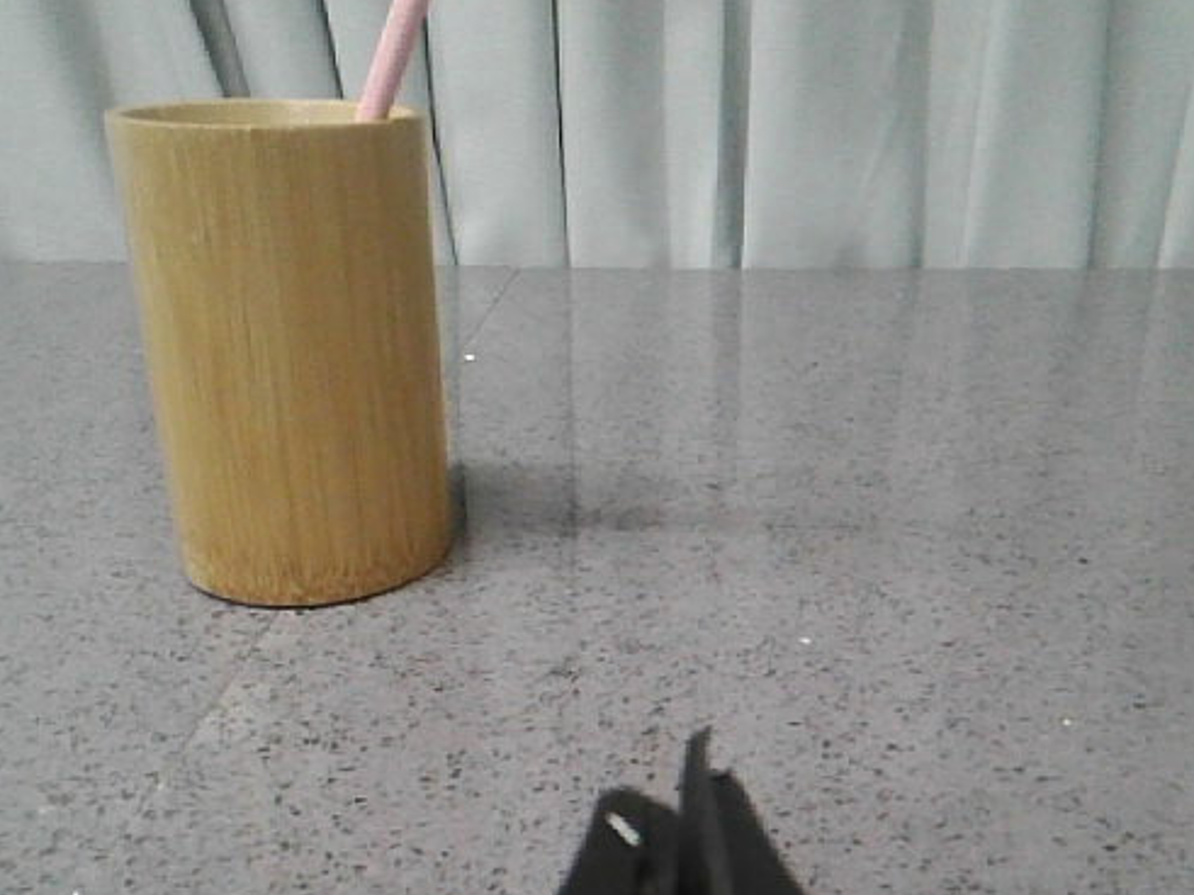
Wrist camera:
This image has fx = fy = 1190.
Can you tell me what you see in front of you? I see a round wooden-looking container with a pink stick in it, standing on a speckled grey surface in front of a pale curtain, with my dark gripper at the bottom edge.
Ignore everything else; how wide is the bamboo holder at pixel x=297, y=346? 3.1 inches
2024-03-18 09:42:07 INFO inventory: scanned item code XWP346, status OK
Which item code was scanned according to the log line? The scanned item code was XWP346.
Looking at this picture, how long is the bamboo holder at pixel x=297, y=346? 5.9 inches
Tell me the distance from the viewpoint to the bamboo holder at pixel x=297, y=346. 12.3 inches
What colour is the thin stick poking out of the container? Pink
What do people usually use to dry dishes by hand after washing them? A tea towel
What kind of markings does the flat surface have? Small dark speckles
